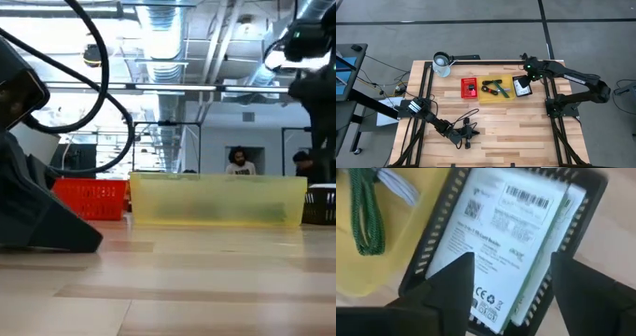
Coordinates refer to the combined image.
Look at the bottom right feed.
Prompt: In this wrist-cam shot, should you move up or down to point straight at the slim green stick near [358, 184]?
Response: Up

Prompt: From the jaws, how far left or right is the slim green stick near [358, 184]?
Response: Left: 0.133 meters

Prompt: Along the gripper's pointing direction, how far is the fingertip plane from the flat white printed packet near [501, 242]?
Response: 0.055 meters

